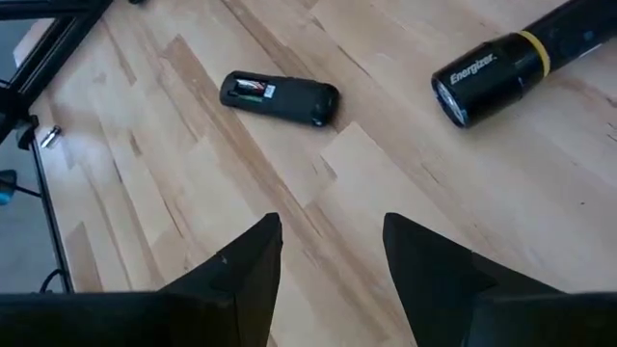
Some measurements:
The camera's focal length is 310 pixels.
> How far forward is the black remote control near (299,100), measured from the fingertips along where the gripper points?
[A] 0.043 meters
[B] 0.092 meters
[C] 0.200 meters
C
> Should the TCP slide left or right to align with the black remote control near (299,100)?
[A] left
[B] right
A
